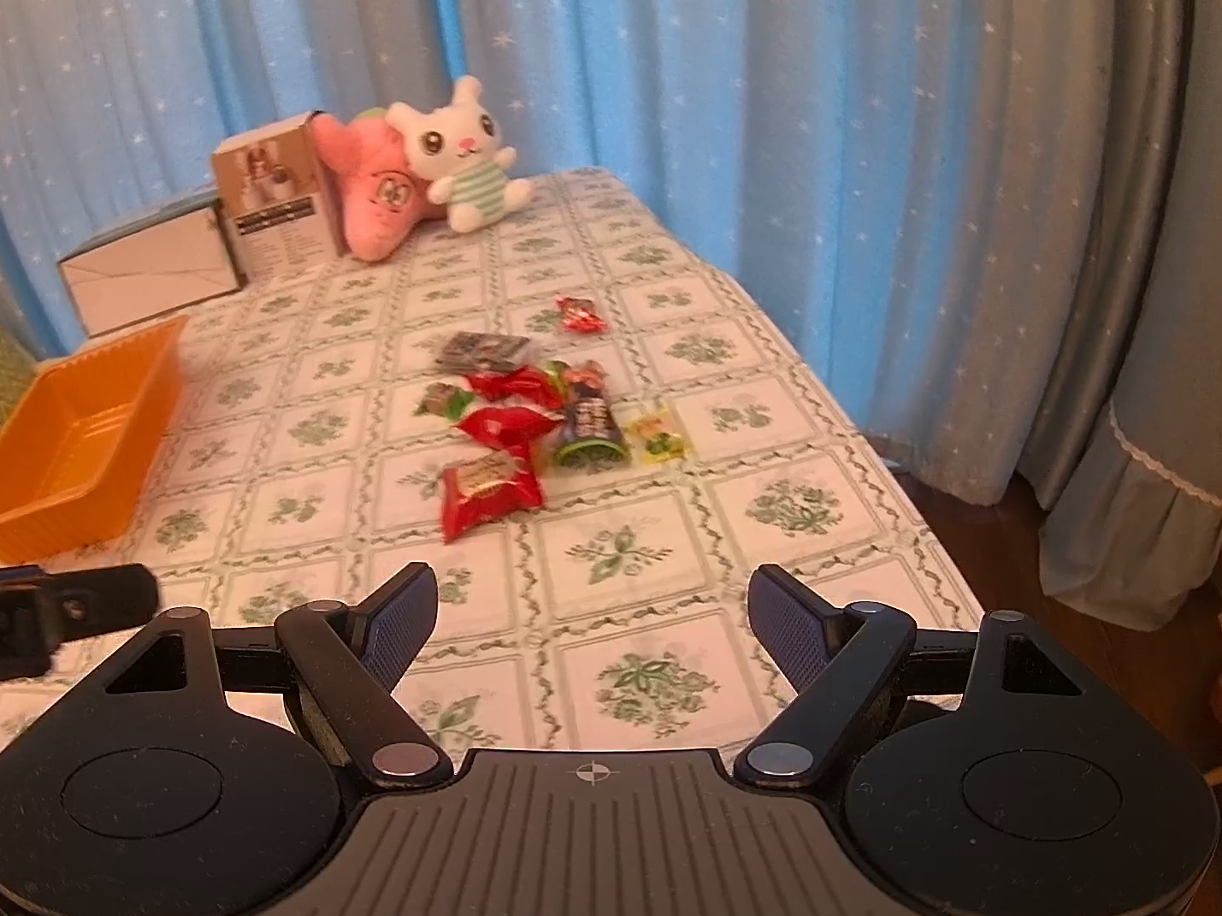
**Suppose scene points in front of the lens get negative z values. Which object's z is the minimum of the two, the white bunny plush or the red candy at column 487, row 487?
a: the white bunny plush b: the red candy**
a

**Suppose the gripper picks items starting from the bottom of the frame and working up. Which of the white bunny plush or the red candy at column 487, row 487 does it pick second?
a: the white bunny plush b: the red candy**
a

